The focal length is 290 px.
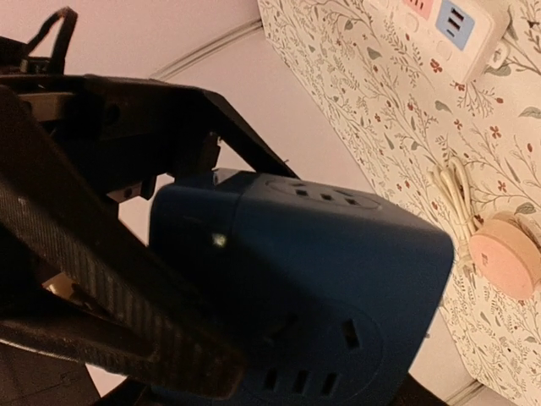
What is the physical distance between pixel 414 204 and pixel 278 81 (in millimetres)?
498

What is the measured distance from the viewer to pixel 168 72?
0.813 m

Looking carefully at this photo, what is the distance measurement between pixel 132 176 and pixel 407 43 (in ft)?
1.029

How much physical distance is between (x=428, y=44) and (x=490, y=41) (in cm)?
6.6

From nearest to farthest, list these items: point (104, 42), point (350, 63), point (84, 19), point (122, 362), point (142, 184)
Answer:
1. point (122, 362)
2. point (142, 184)
3. point (350, 63)
4. point (84, 19)
5. point (104, 42)

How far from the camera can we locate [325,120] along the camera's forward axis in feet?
2.329

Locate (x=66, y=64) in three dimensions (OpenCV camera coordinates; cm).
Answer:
(-54.7, -36.3, 59.2)

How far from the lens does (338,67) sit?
1.560 feet

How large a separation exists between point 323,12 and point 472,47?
312 mm

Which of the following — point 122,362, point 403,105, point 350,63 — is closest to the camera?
point 122,362

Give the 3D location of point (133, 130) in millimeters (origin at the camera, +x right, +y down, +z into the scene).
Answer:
(-51, -26, 99)

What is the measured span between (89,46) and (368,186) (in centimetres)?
81.0

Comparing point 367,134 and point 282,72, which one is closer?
point 367,134

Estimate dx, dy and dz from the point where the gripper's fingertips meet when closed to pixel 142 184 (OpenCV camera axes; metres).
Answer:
(-0.062, -0.059, 0.041)

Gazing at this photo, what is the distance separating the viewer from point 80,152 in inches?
3.49

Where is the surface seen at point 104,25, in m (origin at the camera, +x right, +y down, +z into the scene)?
(-0.419, -0.442, 0.565)

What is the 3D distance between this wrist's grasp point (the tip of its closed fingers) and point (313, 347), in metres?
0.051

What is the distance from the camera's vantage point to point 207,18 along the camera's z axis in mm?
717

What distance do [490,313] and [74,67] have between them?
1081 mm

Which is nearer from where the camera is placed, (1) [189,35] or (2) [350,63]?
(2) [350,63]

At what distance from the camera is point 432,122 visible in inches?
12.19

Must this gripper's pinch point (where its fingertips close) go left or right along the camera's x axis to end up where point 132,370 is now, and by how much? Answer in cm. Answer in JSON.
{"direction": "left", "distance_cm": 2.6}

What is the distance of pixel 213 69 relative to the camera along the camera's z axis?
805mm

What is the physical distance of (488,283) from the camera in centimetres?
32.6

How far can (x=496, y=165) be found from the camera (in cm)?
23.1

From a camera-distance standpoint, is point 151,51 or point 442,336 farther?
point 151,51

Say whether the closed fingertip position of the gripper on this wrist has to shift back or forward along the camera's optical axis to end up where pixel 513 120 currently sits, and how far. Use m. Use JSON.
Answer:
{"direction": "forward", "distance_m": 0.090}
